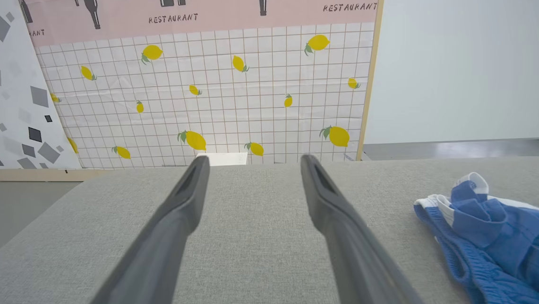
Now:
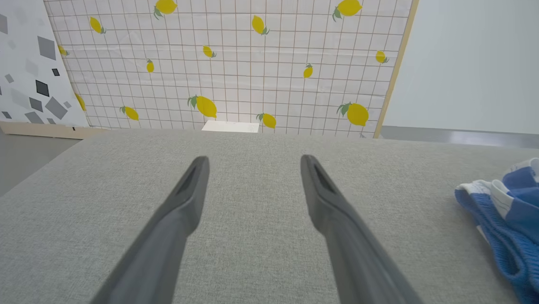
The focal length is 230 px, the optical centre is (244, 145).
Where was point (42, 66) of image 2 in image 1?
[35, 113]
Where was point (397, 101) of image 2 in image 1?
[375, 120]
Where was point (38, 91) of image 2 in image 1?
[31, 137]
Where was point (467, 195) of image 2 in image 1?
[422, 209]
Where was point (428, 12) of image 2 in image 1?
[390, 39]
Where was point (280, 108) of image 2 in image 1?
[266, 136]
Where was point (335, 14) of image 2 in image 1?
[306, 50]
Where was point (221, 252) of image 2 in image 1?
[209, 281]
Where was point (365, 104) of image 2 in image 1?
[344, 127]
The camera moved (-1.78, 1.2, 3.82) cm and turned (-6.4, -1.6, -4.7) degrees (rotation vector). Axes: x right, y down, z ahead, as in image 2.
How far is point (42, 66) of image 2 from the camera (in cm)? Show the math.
Same point in image 1: (35, 113)
Lens distortion: too large to triangulate
Depth ≈ 95.0 cm
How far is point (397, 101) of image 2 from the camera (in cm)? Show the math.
Same point in image 1: (375, 120)
Lens distortion: small
With the camera's turn undone = (375, 120) rotated by (6.4, 1.6, 4.7) degrees = (389, 105)
Parallax in x = 389 - 397 = -8 px, too small to triangulate
Depth ≈ 100.3 cm
